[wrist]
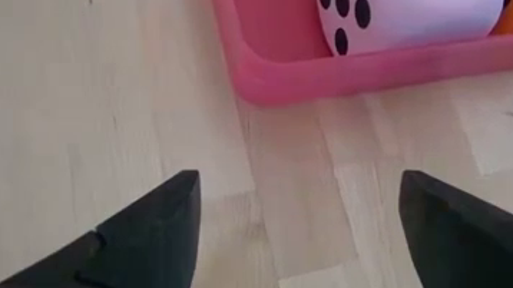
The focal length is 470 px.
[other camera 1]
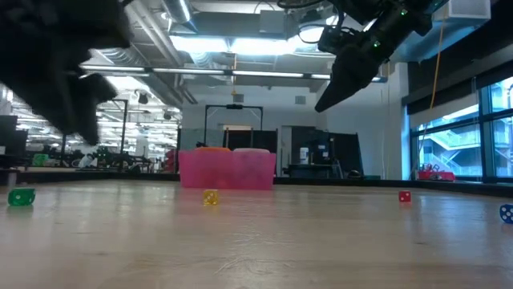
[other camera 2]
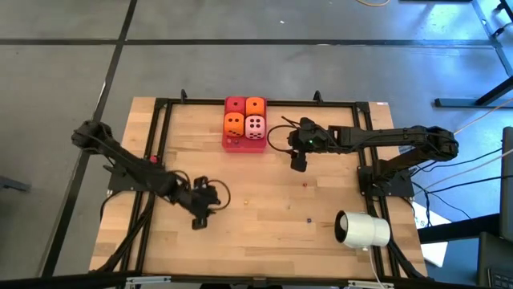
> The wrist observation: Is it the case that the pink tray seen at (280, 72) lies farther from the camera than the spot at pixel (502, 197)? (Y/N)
N
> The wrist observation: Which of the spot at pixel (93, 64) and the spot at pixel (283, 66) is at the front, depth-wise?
the spot at pixel (283, 66)
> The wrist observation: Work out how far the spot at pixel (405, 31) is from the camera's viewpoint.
22.9 centimeters
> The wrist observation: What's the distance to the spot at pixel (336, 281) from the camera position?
25.3 centimeters
